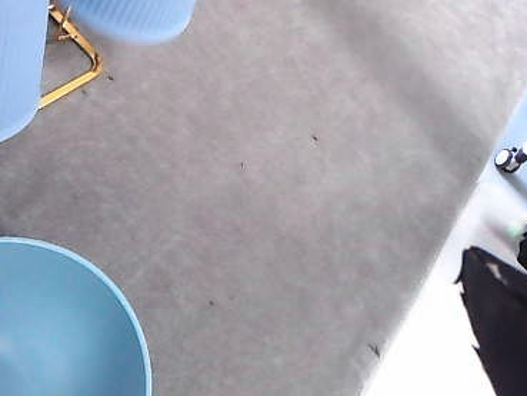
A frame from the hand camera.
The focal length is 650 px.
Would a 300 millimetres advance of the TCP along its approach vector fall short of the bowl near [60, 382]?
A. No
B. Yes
A
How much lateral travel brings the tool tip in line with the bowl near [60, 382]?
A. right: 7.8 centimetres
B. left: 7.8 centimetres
B
